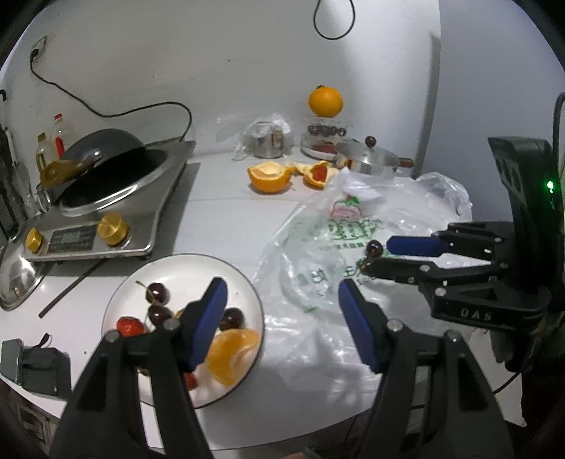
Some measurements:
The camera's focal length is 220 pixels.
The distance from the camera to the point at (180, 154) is 41.1 cm.
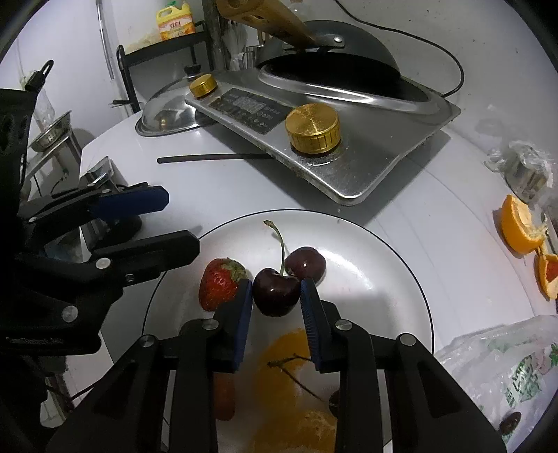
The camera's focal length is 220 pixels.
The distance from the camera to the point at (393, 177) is 23.2 cm.
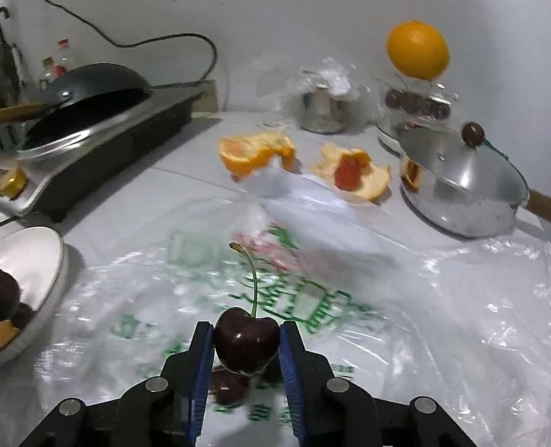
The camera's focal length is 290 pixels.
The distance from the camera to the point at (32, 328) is 15.9 cm.
